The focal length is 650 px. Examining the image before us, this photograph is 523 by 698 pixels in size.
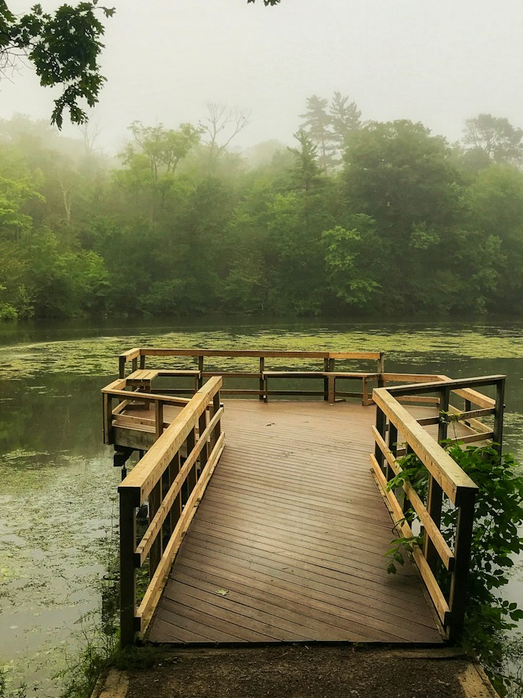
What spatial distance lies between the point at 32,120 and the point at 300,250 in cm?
4437

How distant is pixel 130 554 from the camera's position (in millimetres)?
3560

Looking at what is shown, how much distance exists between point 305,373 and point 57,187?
41.9 meters

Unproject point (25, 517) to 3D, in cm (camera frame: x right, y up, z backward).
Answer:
(-265, -188, -769)

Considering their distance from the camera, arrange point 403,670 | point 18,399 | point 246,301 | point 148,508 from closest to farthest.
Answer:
point 403,670, point 148,508, point 18,399, point 246,301

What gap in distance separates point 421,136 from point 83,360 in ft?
108

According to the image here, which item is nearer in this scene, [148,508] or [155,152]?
[148,508]

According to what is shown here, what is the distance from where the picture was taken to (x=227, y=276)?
139ft

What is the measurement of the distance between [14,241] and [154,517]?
126ft

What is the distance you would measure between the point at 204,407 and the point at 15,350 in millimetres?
18262

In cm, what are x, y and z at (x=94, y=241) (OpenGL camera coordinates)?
(-1048, 685, -4156)

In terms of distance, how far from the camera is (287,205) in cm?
4344

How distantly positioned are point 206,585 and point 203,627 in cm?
49

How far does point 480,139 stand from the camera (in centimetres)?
7224

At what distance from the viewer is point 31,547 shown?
6.84 m

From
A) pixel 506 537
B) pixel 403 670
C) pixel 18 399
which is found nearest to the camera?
pixel 403 670

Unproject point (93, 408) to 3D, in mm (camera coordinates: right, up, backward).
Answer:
(-3410, -1187, -13654)

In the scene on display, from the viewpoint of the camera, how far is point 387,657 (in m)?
3.57

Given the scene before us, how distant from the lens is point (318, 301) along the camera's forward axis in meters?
41.3

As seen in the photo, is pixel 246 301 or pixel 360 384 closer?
pixel 360 384

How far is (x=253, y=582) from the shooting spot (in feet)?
14.4

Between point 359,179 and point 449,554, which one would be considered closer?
point 449,554

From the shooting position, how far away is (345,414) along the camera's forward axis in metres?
9.38
